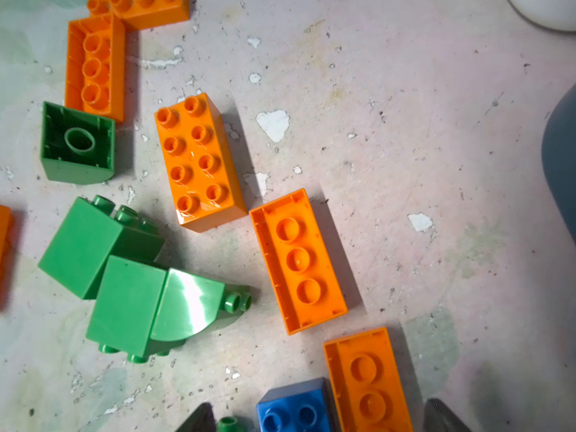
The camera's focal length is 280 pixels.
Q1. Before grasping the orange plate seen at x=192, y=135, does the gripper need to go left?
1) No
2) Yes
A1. 2) Yes

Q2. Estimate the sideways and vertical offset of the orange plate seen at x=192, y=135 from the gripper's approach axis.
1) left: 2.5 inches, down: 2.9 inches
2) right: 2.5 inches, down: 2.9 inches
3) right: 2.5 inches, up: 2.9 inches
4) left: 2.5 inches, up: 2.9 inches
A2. 4) left: 2.5 inches, up: 2.9 inches

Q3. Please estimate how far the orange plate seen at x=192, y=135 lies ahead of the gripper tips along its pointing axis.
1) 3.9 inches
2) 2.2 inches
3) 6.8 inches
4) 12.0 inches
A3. 1) 3.9 inches

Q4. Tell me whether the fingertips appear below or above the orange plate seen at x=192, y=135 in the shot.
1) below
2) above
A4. 1) below

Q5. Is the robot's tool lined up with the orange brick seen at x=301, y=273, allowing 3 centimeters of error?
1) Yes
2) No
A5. 1) Yes

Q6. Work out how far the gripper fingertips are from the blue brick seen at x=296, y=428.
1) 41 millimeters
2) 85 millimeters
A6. 1) 41 millimeters

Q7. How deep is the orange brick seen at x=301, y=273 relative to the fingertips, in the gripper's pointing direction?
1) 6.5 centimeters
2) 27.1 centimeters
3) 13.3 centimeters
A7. 1) 6.5 centimeters

